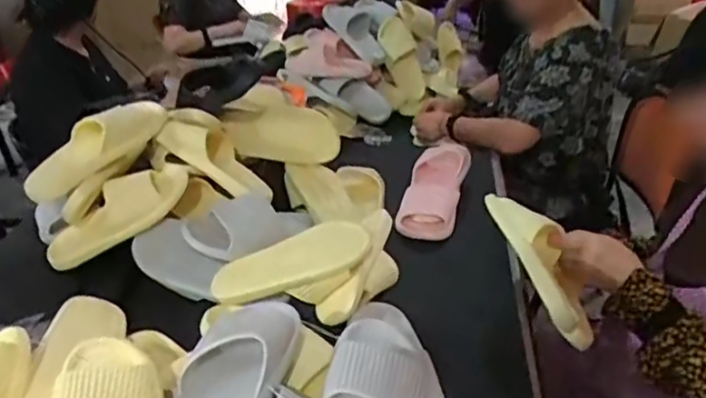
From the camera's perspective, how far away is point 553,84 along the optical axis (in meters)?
1.326

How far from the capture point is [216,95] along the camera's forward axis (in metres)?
1.164

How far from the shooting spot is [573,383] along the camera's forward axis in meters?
0.959

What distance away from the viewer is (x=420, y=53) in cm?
215.8

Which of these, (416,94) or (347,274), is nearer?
(347,274)

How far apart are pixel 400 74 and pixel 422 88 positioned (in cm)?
9.1

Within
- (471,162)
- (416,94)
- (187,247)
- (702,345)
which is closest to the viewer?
(702,345)

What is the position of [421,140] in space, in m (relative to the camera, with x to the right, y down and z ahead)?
(0.206, -0.176, 1.844)

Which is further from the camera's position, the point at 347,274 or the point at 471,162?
the point at 471,162

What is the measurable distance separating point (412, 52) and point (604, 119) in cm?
83.9

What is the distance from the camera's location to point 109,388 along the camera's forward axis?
0.633 m

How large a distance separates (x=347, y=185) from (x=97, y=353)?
0.635 metres

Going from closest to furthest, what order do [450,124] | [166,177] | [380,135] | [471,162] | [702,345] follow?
[702,345], [166,177], [471,162], [450,124], [380,135]

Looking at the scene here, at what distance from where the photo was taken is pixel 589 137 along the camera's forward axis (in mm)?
1426

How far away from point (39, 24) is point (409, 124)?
1.174 m

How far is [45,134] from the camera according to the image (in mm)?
2046

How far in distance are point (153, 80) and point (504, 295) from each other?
4.968 feet

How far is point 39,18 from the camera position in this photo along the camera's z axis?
1.869 metres

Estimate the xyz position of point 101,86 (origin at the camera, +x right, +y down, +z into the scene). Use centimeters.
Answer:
(-80.3, -35.7, 195.6)

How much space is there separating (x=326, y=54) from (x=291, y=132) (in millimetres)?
944

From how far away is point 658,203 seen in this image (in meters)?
2.283

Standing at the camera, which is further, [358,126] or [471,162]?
[358,126]

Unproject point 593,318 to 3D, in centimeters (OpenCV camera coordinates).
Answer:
(33.4, 16.6, 85.1)
